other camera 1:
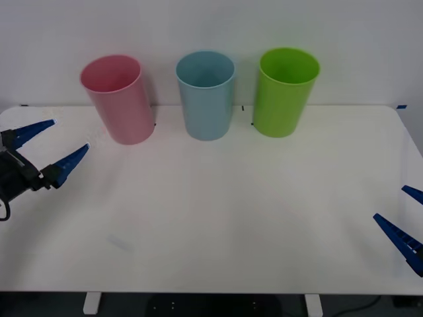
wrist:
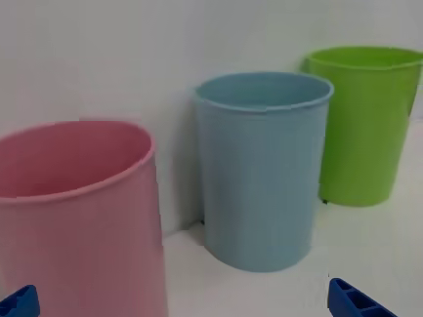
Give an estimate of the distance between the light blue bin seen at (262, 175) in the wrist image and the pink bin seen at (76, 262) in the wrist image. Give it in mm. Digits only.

228

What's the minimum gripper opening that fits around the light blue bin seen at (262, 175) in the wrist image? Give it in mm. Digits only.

145

